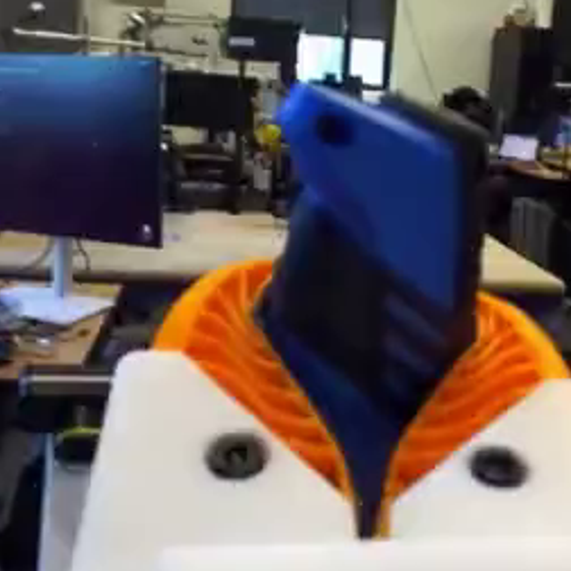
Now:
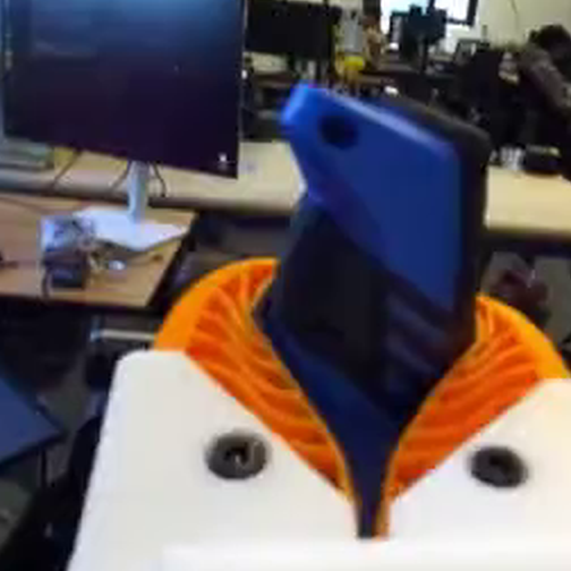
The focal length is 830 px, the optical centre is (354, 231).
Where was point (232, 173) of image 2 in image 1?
[157, 244]
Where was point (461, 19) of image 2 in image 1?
[376, 84]
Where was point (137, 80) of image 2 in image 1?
[56, 156]
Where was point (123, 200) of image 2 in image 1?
[46, 277]
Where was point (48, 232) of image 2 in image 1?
out of view
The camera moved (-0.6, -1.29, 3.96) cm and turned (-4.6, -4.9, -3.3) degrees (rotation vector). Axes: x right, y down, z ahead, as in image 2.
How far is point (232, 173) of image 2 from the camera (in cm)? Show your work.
In image 1: (157, 244)
Lens distortion: small
With the camera's turn undone = (157, 244) rotated by (4.6, 4.9, 3.3) degrees = (232, 168)
Parallax in y = 168 − 173 = -5 px, too small to triangulate
Depth by eye ≈ 153.7 cm
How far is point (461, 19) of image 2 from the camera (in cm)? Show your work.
In image 1: (376, 84)
Lens distortion: small
With the camera's turn undone = (376, 84) rotated by (4.6, 4.9, 3.3) degrees = (459, 17)
Parallax in x = 459 − 461 = -2 px, too small to triangulate
Depth by eye ≈ 654.0 cm
